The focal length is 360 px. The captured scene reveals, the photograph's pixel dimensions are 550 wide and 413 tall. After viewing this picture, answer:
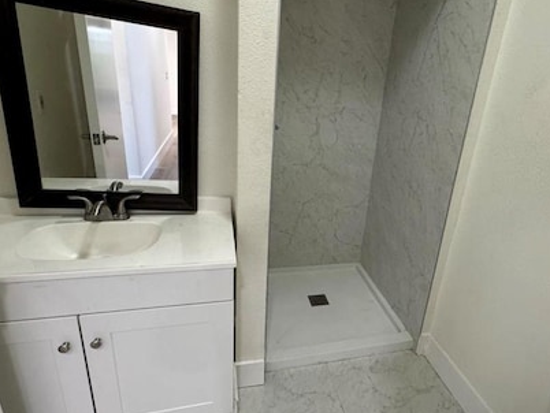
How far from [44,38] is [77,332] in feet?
3.01

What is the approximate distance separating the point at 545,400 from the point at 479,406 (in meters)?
0.35

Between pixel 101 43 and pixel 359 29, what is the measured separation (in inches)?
51.8

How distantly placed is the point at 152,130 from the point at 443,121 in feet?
3.93

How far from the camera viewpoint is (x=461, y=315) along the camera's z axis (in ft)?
4.81

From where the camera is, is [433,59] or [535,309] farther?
[433,59]

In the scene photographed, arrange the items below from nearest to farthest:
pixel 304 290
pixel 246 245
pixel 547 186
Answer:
pixel 547 186, pixel 246 245, pixel 304 290

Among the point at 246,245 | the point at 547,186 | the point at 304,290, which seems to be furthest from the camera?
the point at 304,290

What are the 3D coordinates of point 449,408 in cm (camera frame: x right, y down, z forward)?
(78, 90, 146)

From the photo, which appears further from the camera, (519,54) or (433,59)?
(433,59)

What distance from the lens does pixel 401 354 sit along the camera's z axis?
177 centimetres

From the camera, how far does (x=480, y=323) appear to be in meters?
1.34

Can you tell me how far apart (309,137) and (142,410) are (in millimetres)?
1561

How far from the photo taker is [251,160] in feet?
4.13

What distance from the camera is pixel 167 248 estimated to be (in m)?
1.22

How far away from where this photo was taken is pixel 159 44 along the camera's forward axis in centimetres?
132

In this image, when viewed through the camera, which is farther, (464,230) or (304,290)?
(304,290)

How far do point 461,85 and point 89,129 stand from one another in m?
1.43

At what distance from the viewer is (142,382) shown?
4.15 feet

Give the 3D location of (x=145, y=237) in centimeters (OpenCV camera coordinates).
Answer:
(-45, 11, 141)

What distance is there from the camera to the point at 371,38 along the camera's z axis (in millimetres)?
1998

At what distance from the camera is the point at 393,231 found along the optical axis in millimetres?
2021

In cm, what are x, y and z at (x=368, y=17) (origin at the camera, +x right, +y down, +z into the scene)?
(54, -106, 195)
